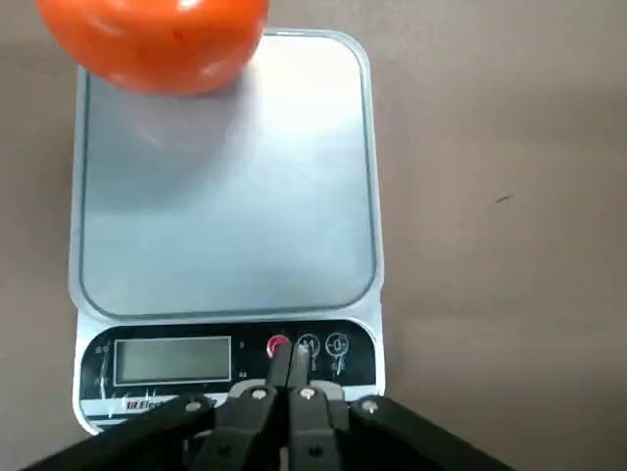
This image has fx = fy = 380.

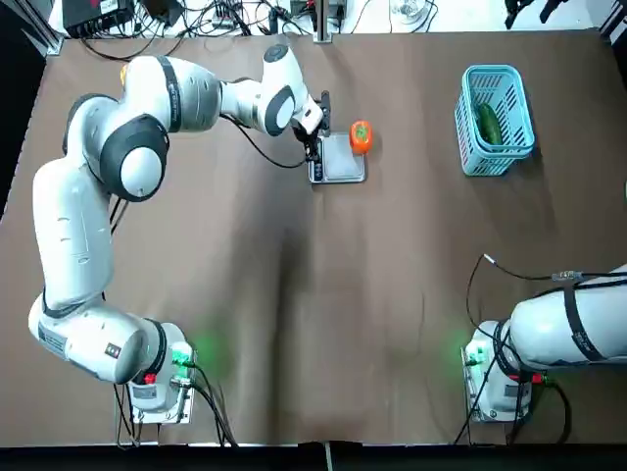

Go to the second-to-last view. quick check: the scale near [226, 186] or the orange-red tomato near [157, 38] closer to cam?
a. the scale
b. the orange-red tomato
b
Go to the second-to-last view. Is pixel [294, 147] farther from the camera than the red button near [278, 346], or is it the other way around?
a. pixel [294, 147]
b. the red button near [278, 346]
a
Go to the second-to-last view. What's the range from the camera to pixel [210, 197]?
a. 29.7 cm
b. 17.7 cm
b
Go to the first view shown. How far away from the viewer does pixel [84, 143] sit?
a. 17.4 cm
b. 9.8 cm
a
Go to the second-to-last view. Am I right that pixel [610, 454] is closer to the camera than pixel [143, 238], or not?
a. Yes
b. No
b
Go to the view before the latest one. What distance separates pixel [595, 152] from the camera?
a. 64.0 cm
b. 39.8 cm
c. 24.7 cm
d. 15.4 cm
c
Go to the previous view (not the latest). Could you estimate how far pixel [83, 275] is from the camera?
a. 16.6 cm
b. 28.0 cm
a
